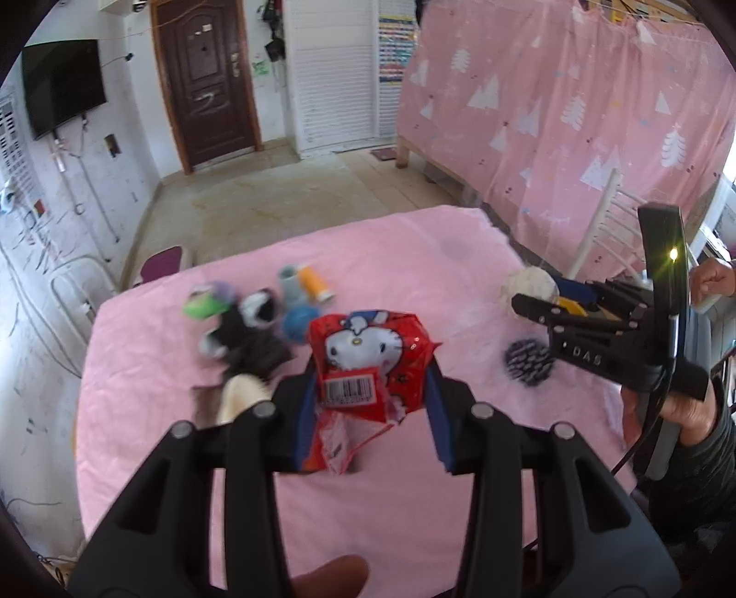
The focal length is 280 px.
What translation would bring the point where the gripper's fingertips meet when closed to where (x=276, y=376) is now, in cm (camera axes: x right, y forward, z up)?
(-7.9, 8.8, -3.7)

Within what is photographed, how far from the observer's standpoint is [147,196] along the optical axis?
1.84 meters

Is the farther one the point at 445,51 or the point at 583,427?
the point at 445,51

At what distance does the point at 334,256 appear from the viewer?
324 mm

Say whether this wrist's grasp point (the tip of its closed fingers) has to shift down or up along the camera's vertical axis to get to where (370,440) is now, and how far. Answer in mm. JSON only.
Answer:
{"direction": "down", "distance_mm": 78}

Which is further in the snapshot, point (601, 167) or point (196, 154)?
point (196, 154)

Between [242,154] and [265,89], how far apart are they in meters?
0.74

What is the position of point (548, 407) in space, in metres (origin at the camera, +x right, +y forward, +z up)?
(0.153, 0.196, -0.102)

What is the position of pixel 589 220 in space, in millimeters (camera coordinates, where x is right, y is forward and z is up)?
(936, 932, 301)

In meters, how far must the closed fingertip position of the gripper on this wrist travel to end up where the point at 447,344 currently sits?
0.14

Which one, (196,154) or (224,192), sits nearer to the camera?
(224,192)

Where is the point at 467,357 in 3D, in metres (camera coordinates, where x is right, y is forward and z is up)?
(0.084, 0.236, -0.059)

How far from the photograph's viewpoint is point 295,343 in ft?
0.83

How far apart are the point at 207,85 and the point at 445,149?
234.5 centimetres

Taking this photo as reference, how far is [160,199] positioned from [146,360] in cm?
267.2

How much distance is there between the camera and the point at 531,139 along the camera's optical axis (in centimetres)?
105.3

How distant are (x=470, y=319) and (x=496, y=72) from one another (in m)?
1.53

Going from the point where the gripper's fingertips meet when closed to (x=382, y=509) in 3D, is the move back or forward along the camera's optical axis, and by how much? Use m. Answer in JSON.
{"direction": "forward", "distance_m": 0.025}

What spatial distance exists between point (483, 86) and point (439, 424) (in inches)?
66.73

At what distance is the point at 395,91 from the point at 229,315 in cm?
271.1

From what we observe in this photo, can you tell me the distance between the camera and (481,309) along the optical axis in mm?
273

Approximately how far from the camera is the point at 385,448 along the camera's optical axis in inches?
7.39

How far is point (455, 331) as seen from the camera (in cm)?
25.6

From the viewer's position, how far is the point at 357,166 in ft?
7.14

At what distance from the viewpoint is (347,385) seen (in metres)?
0.10

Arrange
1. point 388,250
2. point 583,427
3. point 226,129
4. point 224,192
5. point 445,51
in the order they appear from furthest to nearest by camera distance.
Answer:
1. point 226,129
2. point 224,192
3. point 445,51
4. point 388,250
5. point 583,427

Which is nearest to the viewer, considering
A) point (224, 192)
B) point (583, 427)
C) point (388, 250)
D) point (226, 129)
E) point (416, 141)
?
point (583, 427)
